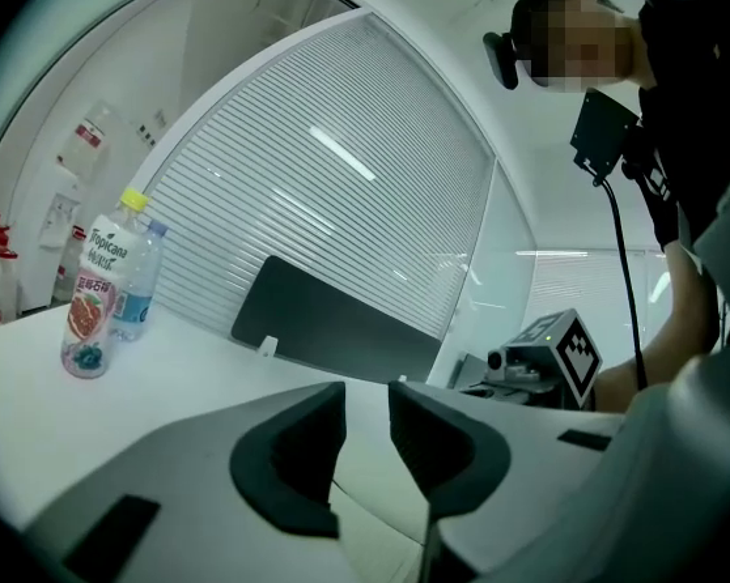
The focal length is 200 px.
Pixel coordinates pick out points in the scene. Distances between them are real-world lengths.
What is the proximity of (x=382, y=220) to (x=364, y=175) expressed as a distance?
0.168 m

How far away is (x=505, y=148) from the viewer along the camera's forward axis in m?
1.135

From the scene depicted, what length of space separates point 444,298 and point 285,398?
908 mm

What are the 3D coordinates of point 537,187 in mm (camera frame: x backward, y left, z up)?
(-1484, -1777, 1062)

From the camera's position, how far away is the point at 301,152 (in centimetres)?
49.9

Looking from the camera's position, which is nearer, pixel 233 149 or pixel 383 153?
pixel 233 149

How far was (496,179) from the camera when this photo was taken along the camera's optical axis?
3.689 ft

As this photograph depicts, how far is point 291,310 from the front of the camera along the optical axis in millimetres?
504

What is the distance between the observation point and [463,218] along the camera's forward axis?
0.928m

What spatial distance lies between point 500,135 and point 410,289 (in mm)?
1518

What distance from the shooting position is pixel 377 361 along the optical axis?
0.679 meters

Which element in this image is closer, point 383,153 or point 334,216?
point 334,216

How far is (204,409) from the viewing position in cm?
36.4

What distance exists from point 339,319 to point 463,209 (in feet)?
2.818

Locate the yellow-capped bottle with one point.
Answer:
(94, 297)

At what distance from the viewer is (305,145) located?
0.502 meters

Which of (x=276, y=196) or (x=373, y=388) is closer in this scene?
(x=276, y=196)

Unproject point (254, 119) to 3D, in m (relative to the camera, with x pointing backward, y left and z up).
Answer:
(-0.411, 0.323, 0.492)
